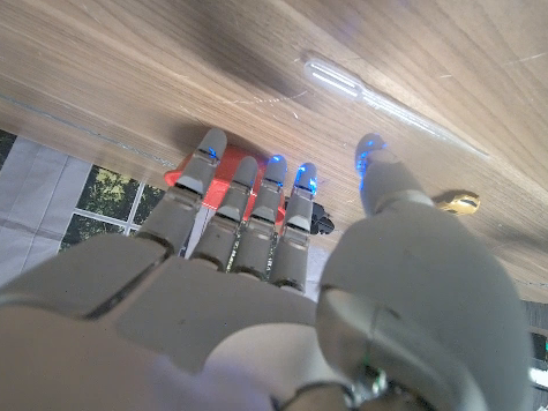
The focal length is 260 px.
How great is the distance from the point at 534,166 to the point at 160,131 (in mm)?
371

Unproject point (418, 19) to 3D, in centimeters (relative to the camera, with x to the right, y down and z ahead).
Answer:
(6.8, -8.0, 11.9)

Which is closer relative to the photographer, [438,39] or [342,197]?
[438,39]

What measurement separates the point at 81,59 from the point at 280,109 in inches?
7.19

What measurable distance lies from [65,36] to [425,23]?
0.852 feet

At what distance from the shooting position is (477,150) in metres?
0.186

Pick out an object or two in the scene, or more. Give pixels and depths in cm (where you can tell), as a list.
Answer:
- clear pipette (339, 79)
- bowl (223, 188)
- car (456, 203): 24.6 cm

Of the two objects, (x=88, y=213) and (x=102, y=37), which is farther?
(x=88, y=213)

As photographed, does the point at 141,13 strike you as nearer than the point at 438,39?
No

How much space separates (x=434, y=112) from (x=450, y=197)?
0.131 metres

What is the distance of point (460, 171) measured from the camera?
0.216 metres

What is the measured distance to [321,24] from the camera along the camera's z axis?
138 millimetres

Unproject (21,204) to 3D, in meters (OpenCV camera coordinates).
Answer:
(-0.546, 0.000, 0.591)

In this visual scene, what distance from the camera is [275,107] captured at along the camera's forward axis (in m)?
0.216

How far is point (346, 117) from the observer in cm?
19.7

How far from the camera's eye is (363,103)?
179mm

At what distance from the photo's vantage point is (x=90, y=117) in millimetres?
360

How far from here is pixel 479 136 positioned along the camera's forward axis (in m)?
0.174
